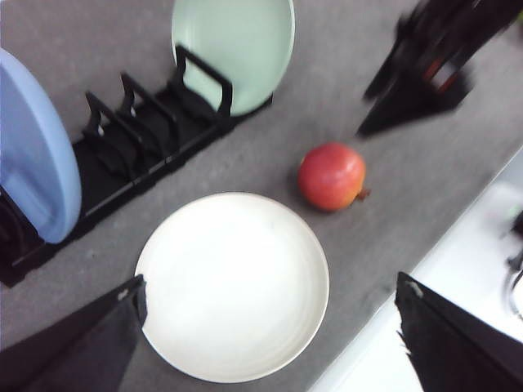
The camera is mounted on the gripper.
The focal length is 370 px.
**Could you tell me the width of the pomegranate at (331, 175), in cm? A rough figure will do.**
About 8 centimeters

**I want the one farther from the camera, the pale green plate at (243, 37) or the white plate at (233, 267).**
The pale green plate

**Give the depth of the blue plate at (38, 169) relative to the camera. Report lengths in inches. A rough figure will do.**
About 16 inches

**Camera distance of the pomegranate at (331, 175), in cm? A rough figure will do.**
About 43 centimeters

